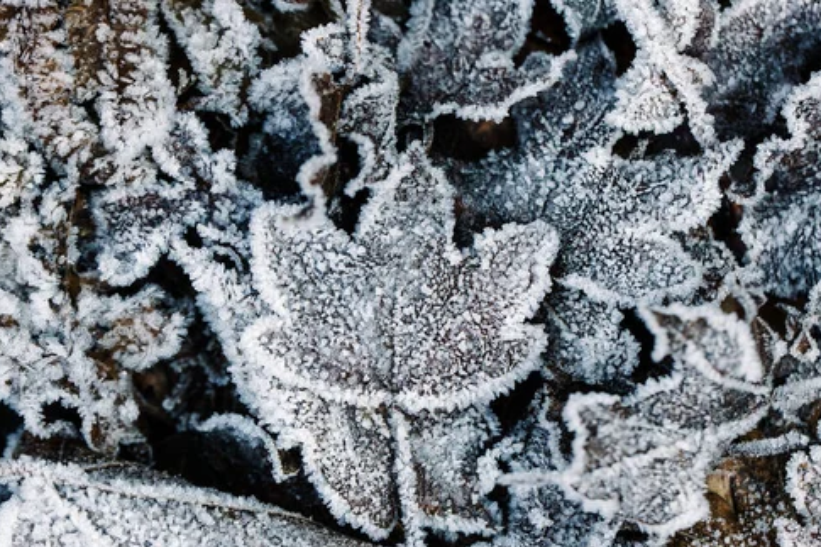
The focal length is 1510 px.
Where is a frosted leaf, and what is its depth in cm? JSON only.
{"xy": [398, 300], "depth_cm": 32.8}
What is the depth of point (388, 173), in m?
0.325
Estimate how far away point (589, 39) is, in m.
0.339
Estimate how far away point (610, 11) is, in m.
0.334
